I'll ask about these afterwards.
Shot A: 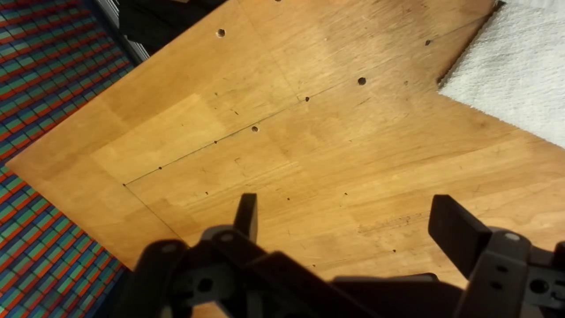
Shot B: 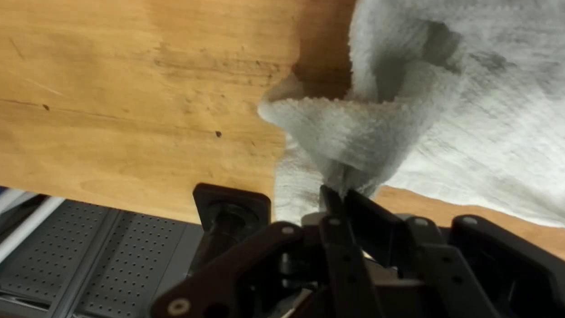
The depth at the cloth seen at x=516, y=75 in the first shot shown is thirteen inches.
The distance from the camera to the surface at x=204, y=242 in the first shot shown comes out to five inches.
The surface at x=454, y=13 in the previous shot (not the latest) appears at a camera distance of thirteen inches.
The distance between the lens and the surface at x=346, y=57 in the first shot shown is fifteen inches.
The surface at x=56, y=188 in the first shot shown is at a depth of twenty-six inches.
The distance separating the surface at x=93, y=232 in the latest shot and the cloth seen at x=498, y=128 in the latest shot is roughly forty-four inches.
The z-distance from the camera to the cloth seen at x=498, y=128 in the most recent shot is eight inches.
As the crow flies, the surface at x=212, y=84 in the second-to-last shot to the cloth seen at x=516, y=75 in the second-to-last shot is fourteen inches.
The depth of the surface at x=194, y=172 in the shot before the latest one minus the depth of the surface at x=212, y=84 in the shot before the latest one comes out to five inches.
